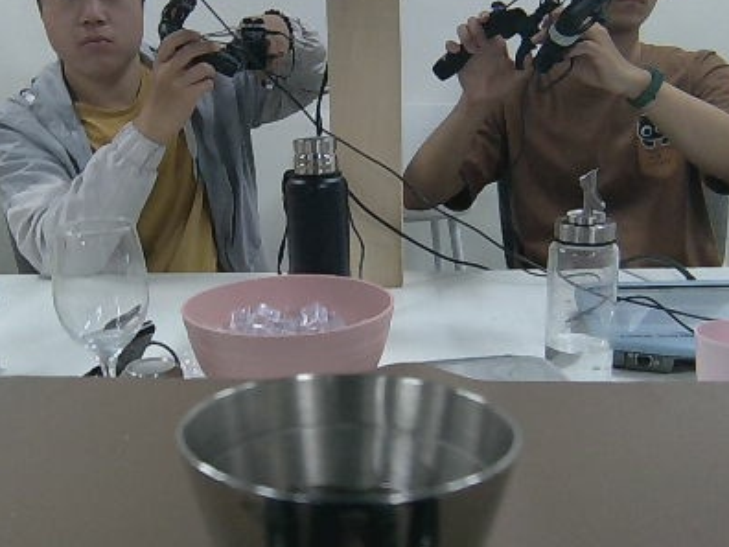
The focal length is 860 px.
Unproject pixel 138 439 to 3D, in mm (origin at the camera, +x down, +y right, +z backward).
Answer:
(97, -131, -489)

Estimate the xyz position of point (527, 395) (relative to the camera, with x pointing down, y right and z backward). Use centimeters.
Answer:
(7.6, 10.1, -54.7)

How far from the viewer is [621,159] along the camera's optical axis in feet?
4.919

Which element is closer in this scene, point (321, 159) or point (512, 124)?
point (321, 159)

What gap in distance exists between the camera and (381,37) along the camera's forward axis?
3.621ft

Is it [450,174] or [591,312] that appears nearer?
[591,312]

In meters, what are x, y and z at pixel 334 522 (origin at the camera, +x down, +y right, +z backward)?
(0.042, -0.005, -0.145)

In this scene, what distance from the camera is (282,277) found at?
86.6 centimetres

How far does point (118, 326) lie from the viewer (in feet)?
2.137

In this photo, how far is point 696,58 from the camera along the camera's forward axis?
151.4cm

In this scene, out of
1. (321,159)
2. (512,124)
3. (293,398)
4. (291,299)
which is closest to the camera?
(293,398)

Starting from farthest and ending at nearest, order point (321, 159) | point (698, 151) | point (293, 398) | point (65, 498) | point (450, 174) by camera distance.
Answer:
point (450, 174), point (698, 151), point (321, 159), point (65, 498), point (293, 398)

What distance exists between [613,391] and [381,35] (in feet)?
2.232

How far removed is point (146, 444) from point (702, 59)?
131.8 cm

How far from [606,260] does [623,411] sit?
25.8 cm

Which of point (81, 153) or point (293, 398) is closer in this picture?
point (293, 398)

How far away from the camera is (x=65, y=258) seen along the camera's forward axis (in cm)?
63.4

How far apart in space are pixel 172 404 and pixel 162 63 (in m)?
0.749

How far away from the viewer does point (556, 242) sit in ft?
2.531

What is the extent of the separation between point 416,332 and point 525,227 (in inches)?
26.34

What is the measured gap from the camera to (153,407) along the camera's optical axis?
533 millimetres

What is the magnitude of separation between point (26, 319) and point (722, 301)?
0.827 metres

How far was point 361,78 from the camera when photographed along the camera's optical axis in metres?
1.111
